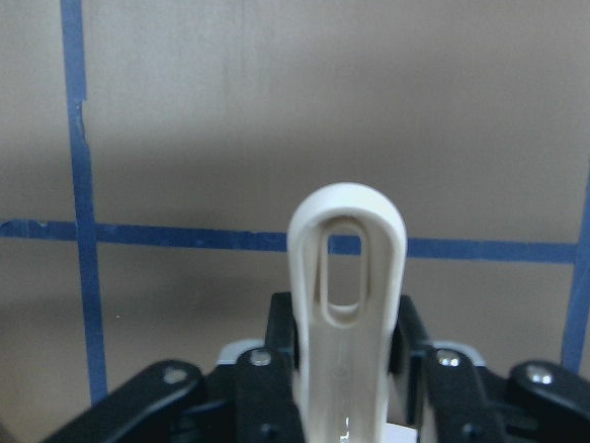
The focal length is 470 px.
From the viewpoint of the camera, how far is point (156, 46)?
22.6 centimetres

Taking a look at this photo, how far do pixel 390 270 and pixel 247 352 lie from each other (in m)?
0.046

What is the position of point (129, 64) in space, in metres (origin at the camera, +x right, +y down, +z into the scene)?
(-0.081, -0.077, 0.229)

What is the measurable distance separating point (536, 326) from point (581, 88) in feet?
0.374

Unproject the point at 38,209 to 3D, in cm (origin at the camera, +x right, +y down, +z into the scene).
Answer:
(-13.4, -0.6, 24.8)

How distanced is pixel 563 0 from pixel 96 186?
23.8 centimetres

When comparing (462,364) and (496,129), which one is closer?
(462,364)

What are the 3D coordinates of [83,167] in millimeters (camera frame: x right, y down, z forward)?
(-108, -28, 241)

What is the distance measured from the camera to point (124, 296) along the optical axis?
250 mm

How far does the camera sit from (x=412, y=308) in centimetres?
14.0

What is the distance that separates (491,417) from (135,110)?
209 millimetres

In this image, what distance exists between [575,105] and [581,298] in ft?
0.303

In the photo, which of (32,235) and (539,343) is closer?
(539,343)

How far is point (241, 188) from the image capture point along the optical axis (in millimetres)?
235

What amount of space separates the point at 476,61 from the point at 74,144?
0.200 m

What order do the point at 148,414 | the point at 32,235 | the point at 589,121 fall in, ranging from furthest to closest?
the point at 32,235, the point at 589,121, the point at 148,414

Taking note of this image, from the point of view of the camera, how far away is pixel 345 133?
0.224 m

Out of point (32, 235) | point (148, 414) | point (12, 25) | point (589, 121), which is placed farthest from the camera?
point (32, 235)

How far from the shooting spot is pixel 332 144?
0.225 m

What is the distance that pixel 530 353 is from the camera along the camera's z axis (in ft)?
0.754

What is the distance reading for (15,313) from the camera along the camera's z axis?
258 mm

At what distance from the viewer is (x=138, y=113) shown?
0.233m

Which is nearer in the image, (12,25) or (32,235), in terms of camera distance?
(12,25)
